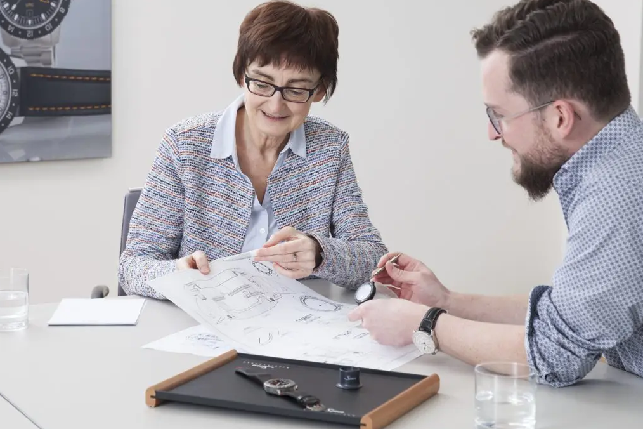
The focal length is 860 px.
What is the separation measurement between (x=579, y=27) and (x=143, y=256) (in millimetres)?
1204

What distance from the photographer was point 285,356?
1.59m

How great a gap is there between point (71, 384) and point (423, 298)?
0.77 metres

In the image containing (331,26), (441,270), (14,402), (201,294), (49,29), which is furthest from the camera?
(441,270)

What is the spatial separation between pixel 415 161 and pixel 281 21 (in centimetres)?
217

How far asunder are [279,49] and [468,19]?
237 centimetres

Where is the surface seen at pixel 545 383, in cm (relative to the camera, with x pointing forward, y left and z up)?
(147, -38, -29)

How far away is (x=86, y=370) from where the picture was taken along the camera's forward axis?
1.52 meters

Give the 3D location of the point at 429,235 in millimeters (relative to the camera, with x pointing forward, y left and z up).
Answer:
(4418, -556, -106)

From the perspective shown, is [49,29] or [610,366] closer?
[610,366]

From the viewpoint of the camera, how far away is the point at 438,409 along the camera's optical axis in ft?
4.44

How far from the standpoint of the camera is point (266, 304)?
6.15 feet

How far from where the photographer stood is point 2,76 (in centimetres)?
323

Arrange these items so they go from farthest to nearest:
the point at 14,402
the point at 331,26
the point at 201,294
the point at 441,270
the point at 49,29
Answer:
the point at 441,270 > the point at 49,29 > the point at 331,26 > the point at 201,294 > the point at 14,402

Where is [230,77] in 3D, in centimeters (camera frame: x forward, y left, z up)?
(379, 40, 60)

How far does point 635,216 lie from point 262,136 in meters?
1.24

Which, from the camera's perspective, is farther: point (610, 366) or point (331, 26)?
point (331, 26)

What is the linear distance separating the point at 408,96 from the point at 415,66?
0.50 feet

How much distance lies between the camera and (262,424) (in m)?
1.28

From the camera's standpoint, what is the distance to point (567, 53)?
1491 millimetres

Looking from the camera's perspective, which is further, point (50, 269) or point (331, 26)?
point (50, 269)

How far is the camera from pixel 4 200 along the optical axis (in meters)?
3.34

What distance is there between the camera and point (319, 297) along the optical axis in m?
2.01
